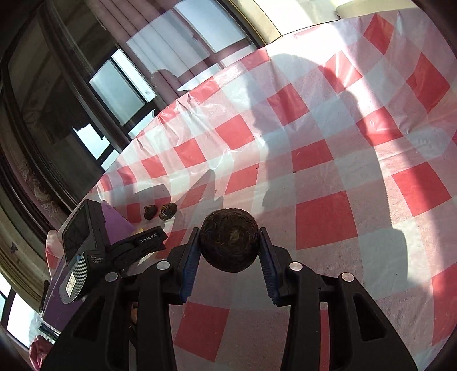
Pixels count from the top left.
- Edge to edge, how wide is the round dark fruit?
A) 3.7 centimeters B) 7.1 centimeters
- A) 3.7 centimeters
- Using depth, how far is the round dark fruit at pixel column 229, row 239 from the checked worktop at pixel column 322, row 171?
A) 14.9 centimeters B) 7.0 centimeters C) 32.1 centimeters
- A) 14.9 centimeters
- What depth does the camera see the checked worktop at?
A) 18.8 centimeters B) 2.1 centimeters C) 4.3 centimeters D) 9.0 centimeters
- A) 18.8 centimeters
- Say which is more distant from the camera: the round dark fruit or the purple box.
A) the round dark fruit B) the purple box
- B) the purple box
